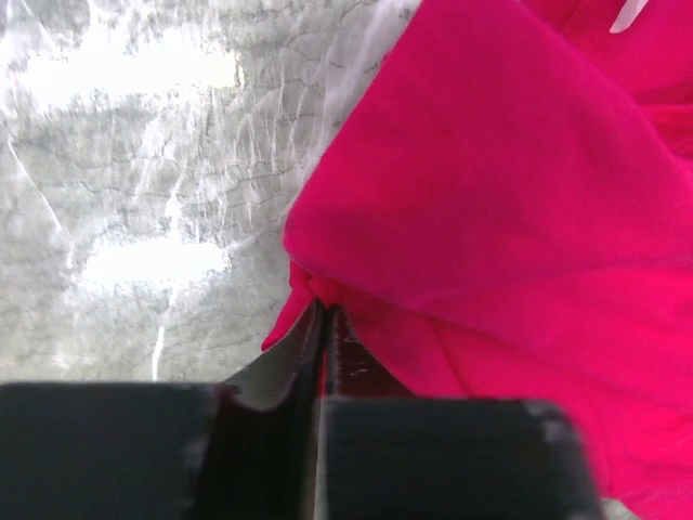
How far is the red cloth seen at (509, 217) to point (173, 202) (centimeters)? 11 centimeters
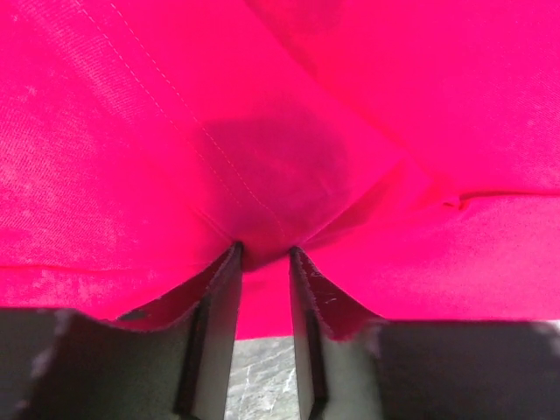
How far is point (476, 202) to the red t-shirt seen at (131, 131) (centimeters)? 16 centimeters
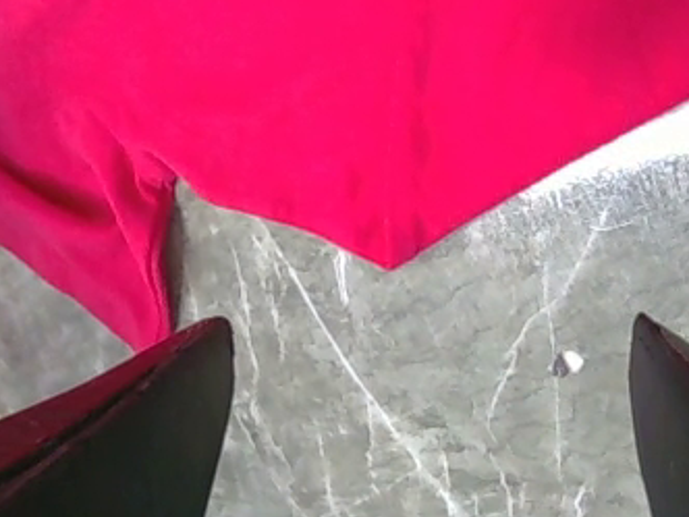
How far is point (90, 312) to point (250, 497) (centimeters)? 11 centimeters
